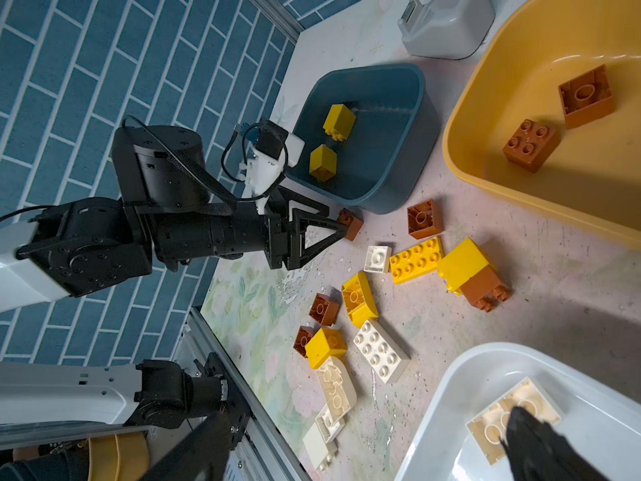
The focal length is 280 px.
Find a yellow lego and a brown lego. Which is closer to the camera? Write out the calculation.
Yellow lego: pixel (415, 262), depth ≈ 31.6 cm
Brown lego: pixel (586, 93), depth ≈ 23.9 cm
Depths: 23.9 < 31.6
Closer: brown lego
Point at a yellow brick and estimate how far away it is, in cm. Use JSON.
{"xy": [340, 119], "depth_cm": 45.0}
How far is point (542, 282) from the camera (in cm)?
24.3
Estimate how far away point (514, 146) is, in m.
0.26
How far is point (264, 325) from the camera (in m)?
0.51
